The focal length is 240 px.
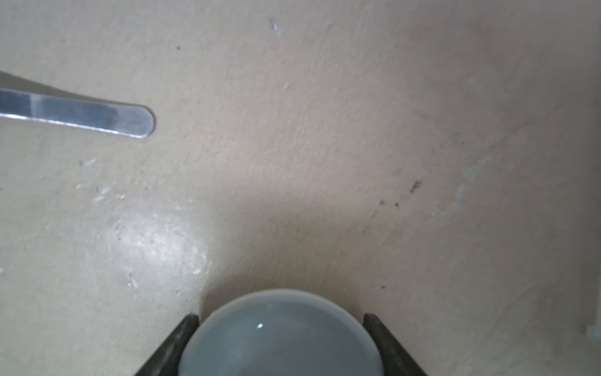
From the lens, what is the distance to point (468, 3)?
91 millimetres

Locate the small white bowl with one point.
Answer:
(279,354)

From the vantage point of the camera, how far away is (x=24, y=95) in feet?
0.263

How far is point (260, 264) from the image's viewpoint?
96 millimetres

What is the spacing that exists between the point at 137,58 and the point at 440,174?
119 millimetres

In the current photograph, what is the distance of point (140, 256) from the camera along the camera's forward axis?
3.61 inches

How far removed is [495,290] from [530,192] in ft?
0.127

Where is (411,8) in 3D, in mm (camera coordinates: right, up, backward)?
(38, 59, -90)

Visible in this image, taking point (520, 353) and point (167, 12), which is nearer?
point (167, 12)

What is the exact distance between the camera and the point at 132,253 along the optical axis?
9.1 cm

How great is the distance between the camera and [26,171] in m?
0.084

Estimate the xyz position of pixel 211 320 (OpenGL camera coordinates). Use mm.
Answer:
(-28, -39, -73)

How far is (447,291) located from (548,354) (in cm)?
5.3

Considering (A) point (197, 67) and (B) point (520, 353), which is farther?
(B) point (520, 353)

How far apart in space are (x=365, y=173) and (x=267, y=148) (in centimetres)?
3.9

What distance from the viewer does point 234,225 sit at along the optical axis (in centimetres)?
9.3

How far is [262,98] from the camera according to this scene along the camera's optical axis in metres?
0.089
